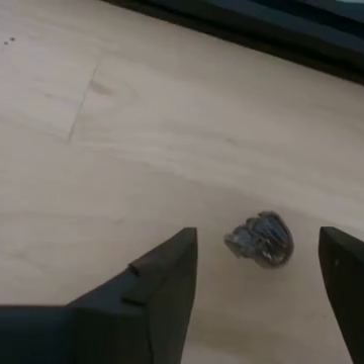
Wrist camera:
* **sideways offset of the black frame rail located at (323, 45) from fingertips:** 3 centimetres right
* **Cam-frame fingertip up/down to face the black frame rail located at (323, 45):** up
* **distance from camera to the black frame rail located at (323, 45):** 14 centimetres
